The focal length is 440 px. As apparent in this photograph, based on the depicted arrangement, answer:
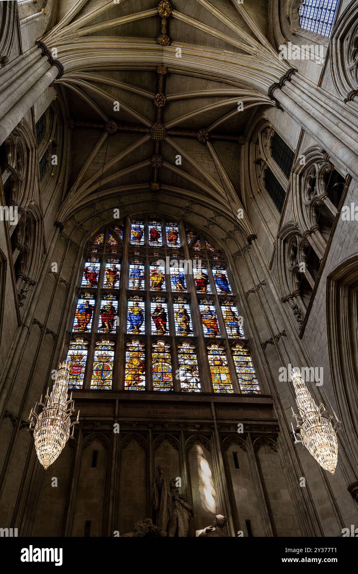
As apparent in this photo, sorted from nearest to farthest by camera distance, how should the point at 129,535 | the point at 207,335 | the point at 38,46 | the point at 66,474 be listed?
the point at 129,535 < the point at 66,474 < the point at 38,46 < the point at 207,335

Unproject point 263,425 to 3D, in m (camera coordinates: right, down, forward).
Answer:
(2.19, 3.59, 11.49)

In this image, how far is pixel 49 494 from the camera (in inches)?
381

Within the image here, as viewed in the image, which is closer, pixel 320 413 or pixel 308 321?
pixel 320 413

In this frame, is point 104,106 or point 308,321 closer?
point 308,321

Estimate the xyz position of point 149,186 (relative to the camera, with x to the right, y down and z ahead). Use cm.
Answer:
(-137, -459, 2027)

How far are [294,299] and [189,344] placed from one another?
11.4 ft

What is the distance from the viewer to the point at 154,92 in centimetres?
1770

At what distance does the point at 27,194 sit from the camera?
12227 mm

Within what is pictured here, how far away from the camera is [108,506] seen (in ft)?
30.7

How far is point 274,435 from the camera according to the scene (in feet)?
37.4

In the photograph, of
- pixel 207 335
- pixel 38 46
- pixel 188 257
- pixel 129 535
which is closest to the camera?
pixel 129 535

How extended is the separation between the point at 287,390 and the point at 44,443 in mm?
6688

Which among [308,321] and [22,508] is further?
[308,321]

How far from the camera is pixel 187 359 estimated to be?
43.6ft

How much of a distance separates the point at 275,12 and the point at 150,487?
604 inches

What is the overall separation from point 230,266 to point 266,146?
15.6 feet

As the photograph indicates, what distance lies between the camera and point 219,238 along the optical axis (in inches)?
739

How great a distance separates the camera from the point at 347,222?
942 centimetres

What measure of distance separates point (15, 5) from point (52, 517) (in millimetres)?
11320

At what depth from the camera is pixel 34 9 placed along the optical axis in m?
12.5

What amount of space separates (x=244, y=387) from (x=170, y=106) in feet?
38.9

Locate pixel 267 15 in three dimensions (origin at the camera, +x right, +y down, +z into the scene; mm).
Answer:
(3109, -9530, 15531)
